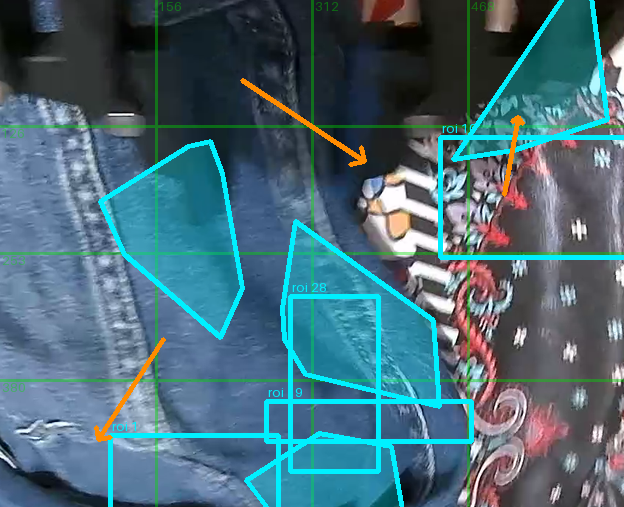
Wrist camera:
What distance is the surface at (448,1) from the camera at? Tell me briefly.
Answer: The depth at the surface at (448,1) is 5.7 cm.
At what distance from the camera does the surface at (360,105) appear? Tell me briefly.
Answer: The depth at the surface at (360,105) is 8.1 cm.
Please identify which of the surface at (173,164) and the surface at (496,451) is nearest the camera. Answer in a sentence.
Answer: Looking at the surface at (173,164) and the surface at (496,451), what sits nearer the lens is the surface at (173,164).
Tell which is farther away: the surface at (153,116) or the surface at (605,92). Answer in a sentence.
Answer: Ranking the surface at (153,116) and the surface at (605,92) by depth, the farther comes out as the surface at (605,92).
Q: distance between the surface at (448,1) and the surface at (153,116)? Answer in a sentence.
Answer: Measured point to point, the surface at (448,1) and the surface at (153,116) are 5.4 cm apart.
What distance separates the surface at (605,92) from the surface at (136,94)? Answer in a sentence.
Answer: The distance separating the surface at (605,92) and the surface at (136,94) is roughly 16.9 cm.
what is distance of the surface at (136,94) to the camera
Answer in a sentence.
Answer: Along the camera's viewing axis, the surface at (136,94) is 7.3 cm out.
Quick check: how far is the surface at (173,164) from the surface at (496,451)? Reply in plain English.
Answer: Straight-line distance, the surface at (173,164) to the surface at (496,451): 16.9 cm.
